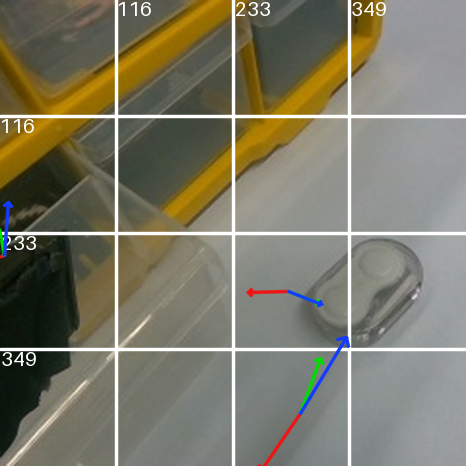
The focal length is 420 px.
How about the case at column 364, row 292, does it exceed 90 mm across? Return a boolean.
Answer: False
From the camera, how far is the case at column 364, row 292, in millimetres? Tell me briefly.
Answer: About 217 mm from the camera.
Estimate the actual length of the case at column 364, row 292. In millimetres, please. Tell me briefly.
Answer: close to 64 mm
